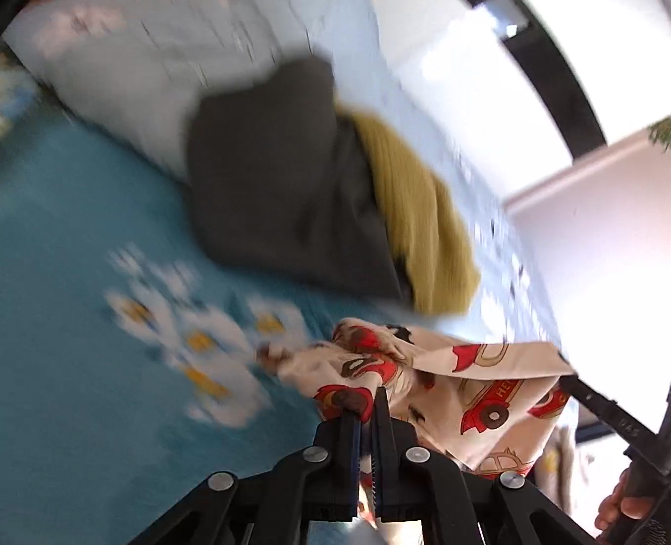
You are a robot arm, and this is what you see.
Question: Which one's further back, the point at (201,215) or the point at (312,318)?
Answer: the point at (312,318)

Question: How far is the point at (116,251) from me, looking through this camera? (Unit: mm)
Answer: roughly 221mm

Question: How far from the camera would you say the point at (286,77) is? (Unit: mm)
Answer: roughly 251mm

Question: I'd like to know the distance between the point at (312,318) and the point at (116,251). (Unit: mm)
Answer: roughly 218mm

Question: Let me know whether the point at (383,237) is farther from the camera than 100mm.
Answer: yes

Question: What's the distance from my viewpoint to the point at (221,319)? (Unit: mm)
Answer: roughly 266mm

